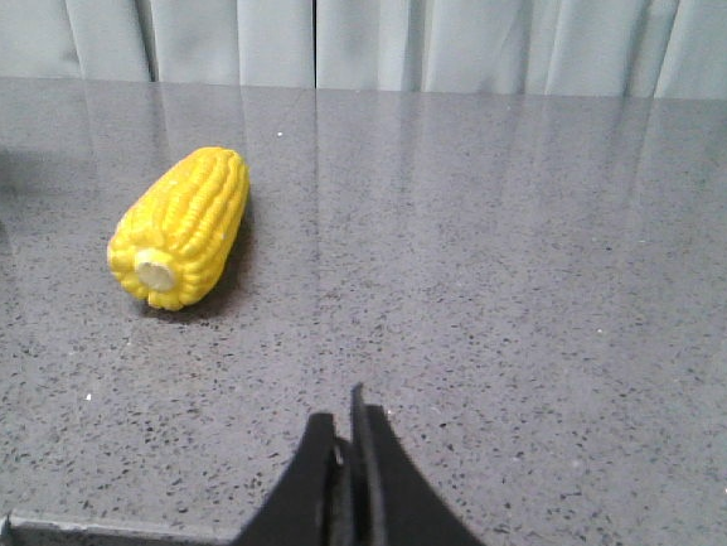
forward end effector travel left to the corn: 16.2cm
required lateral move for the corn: left
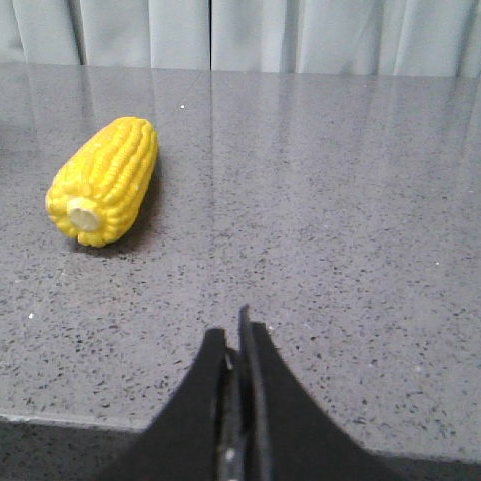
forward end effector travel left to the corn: 16.2cm
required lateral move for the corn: left
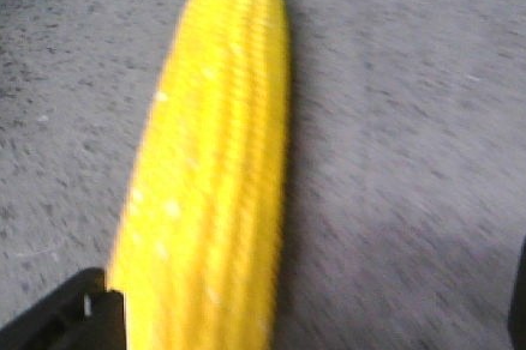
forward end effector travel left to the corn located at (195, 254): 5.2cm
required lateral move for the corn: left
